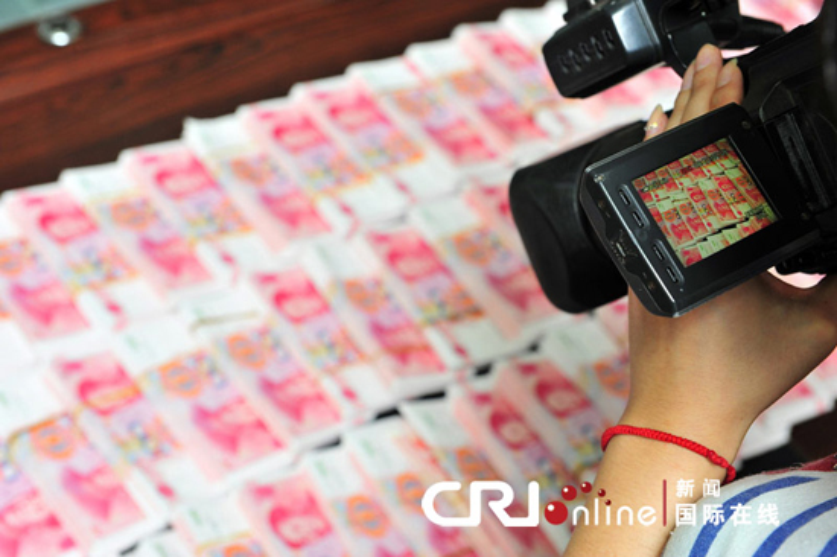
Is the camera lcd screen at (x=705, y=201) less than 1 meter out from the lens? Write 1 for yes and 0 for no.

1

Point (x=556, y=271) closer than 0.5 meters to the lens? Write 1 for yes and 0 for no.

0

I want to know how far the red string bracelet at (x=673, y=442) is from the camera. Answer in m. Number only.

0.633

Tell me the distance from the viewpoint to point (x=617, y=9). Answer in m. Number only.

0.707

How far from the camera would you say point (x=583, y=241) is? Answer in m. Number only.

0.724

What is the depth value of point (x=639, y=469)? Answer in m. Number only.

0.635

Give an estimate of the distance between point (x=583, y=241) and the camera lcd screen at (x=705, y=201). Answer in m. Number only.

0.114

